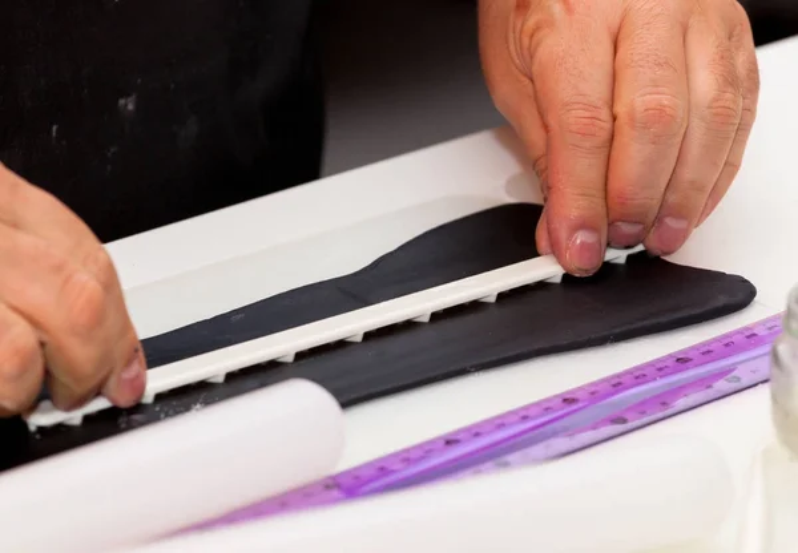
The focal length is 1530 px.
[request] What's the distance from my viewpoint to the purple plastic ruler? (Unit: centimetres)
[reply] 43.2 centimeters
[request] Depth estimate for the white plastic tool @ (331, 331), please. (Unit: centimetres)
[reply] 45.0 centimeters
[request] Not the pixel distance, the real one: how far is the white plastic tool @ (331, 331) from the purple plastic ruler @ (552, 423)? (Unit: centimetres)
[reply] 7.0 centimeters
